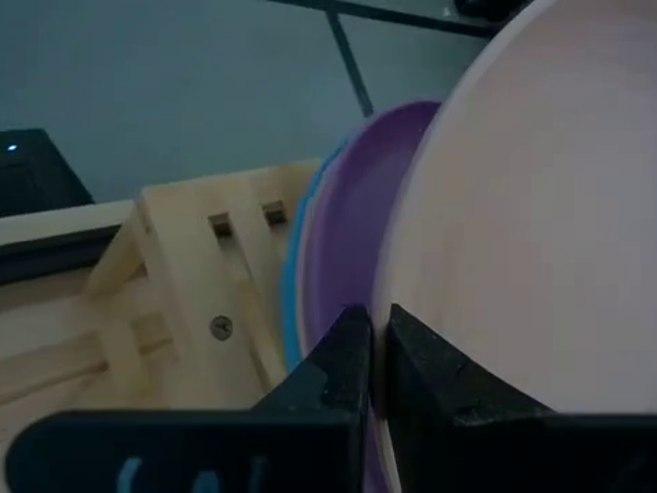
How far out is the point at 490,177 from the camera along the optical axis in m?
0.127

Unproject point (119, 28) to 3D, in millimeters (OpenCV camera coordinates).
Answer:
(-539, -564, 1151)

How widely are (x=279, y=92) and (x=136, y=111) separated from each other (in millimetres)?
457

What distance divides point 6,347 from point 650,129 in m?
0.325

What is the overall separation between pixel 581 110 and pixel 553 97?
0.042ft

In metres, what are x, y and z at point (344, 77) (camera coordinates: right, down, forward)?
(0.057, -0.606, 1.592)

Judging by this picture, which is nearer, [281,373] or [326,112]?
[281,373]

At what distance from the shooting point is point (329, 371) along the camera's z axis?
0.230ft

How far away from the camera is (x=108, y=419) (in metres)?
0.034

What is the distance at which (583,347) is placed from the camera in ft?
0.486

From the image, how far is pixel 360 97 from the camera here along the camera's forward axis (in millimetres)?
1616

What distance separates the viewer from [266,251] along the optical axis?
0.178 meters

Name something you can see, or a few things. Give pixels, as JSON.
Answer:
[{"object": "purple plate", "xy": [356, 233]}]

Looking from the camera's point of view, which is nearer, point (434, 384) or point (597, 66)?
point (434, 384)

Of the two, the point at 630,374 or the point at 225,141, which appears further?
the point at 225,141

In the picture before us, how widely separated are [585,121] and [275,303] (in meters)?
0.124

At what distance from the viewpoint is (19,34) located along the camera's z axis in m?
1.010

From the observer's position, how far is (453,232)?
12.4cm
